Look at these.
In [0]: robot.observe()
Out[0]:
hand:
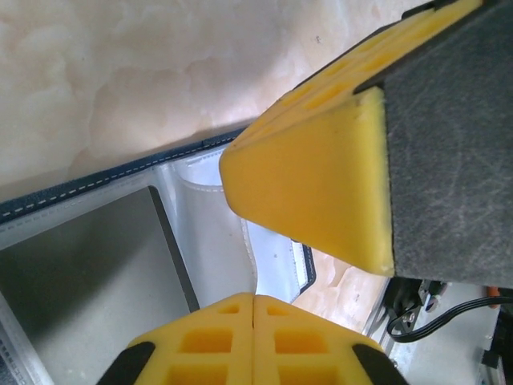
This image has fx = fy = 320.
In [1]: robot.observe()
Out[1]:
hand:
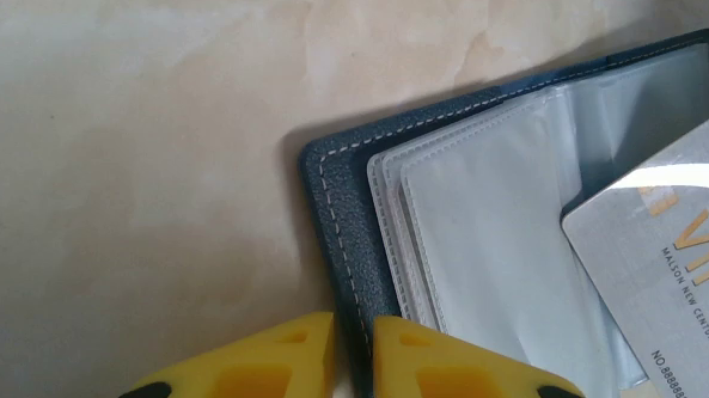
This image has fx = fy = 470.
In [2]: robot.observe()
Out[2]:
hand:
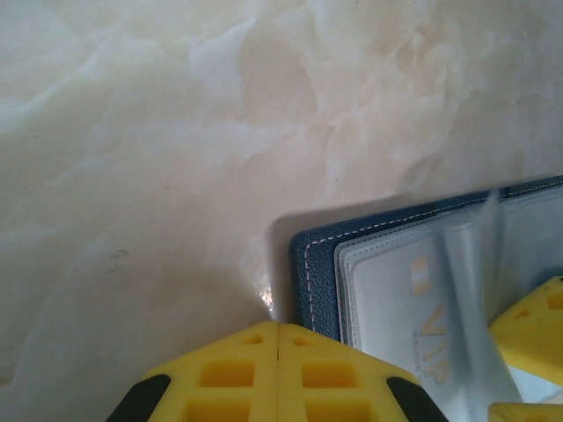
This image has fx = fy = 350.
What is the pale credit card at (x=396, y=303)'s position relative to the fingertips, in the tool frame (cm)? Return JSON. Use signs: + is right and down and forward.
{"right_cm": 3.5, "down_cm": -0.3, "forward_cm": 1.1}
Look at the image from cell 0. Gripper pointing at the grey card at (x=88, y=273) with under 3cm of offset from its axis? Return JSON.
{"result": false}
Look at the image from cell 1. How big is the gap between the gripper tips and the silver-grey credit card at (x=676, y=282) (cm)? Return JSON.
{"result_cm": 10.0}
